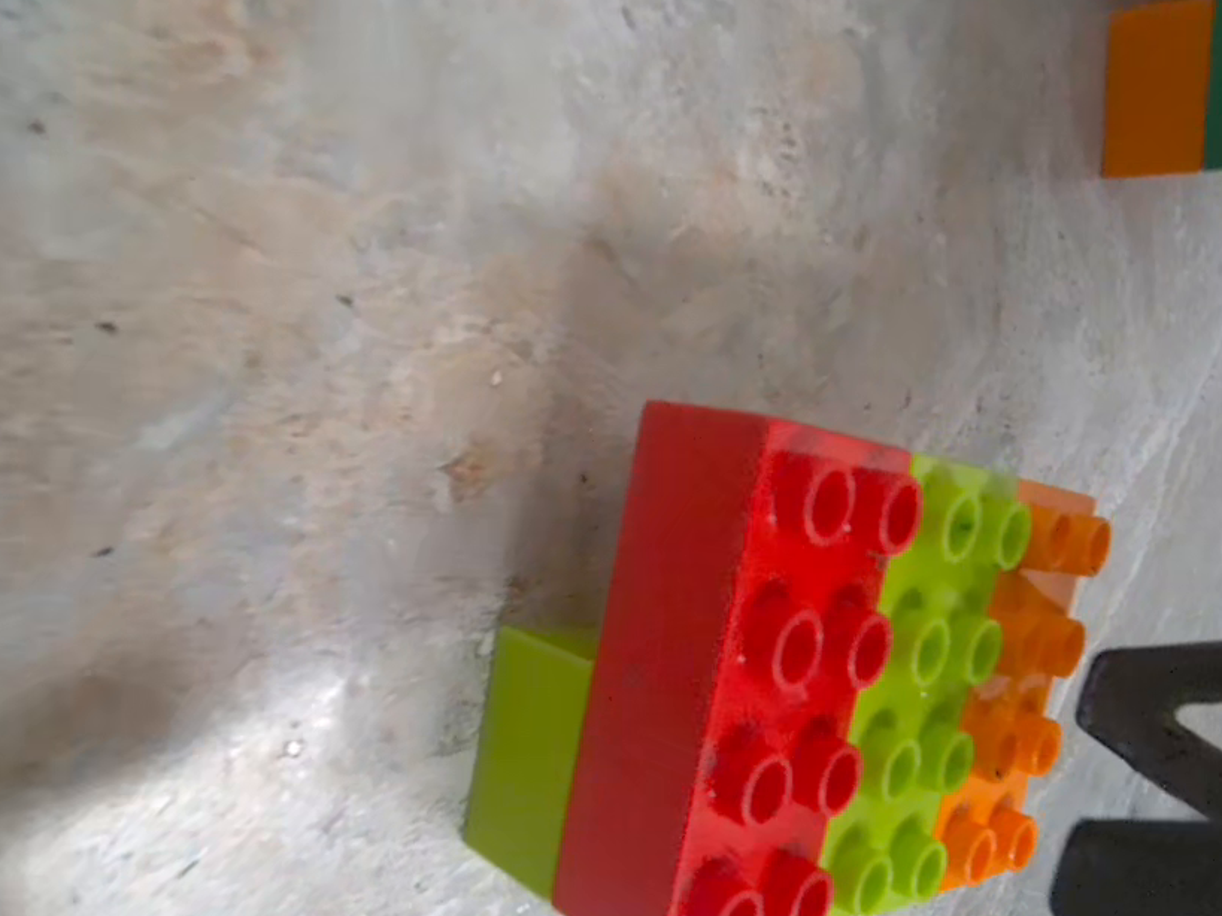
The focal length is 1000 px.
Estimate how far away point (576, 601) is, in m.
0.144
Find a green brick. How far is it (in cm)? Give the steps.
Position in the image: (537, 697)
Edges: (506, 872), (548, 629)
Span in pixels = sqrt((548 - 506)**2 + (872 - 629)**2) = 247 px
True span ~ 3.1 cm
Distance from the camera = focal length * true span / span in pixels = 1000 * 3.1 / 247 = 12.6 cm
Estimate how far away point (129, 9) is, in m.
0.093
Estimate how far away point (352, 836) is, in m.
0.128
